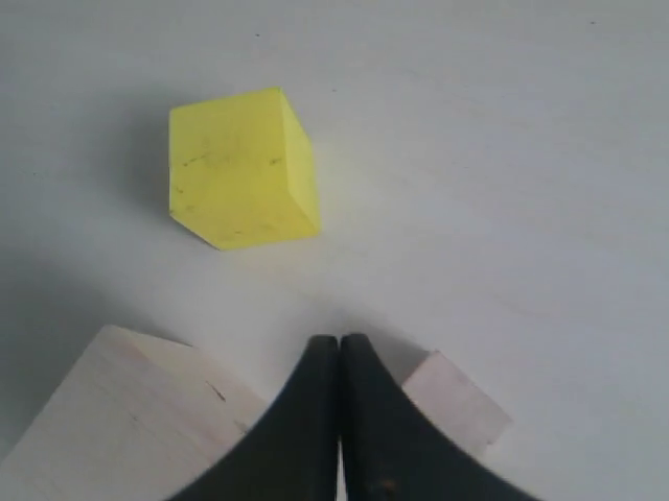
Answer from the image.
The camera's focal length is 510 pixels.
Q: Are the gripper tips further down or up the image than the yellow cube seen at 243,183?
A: In the image, the gripper tips appear further down.
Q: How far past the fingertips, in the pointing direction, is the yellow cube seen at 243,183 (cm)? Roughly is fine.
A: 13 centimeters along the approach axis.
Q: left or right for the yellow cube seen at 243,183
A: Looks like left.
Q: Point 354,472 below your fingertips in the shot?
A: Yes.
